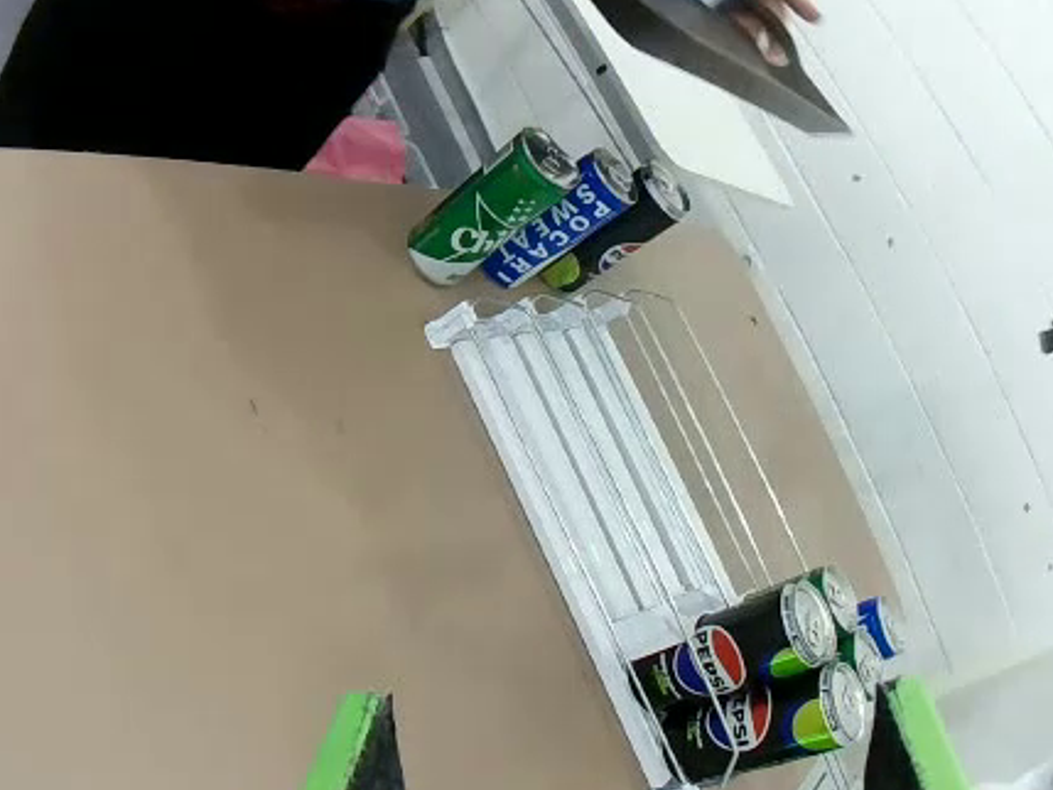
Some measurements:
[INFO] viewer distance to the rack at (646,494): 72 centimeters
[INFO] depth at the black can at (779,626): 52 centimeters
[INFO] the black can at (779,626) measured width: 5 centimeters
